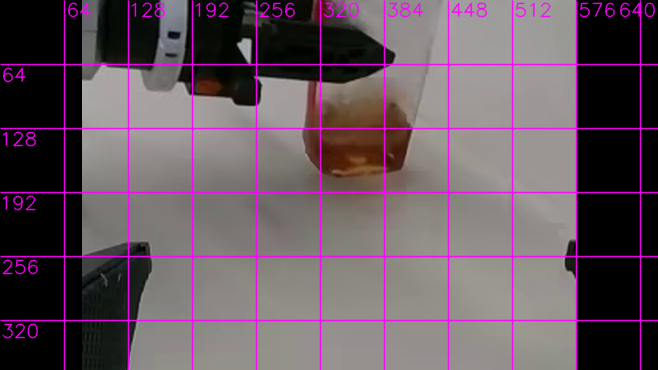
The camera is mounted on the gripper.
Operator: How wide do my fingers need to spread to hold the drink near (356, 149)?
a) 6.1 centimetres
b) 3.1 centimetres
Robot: a
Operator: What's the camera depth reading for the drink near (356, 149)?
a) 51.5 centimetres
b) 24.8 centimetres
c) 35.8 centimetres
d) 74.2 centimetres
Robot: c
